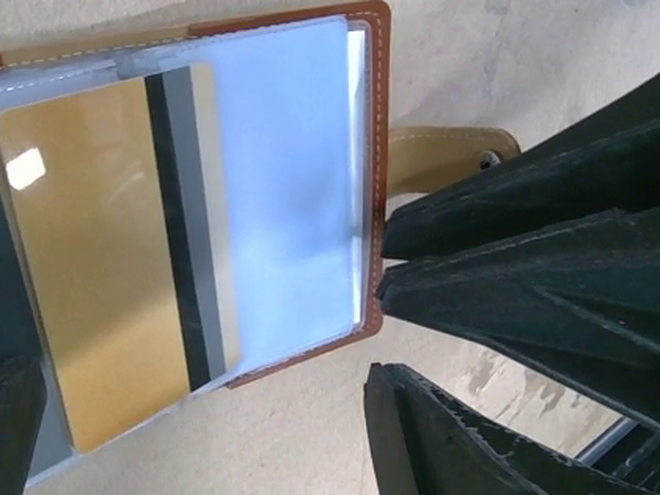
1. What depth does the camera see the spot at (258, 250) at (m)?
0.178 m
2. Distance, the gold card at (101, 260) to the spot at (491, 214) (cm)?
10.1 cm
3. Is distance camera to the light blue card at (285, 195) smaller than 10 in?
Yes
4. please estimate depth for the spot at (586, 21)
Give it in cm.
27.2 cm
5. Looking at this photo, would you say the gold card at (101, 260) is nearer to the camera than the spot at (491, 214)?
Yes
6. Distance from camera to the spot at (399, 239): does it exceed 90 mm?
Yes
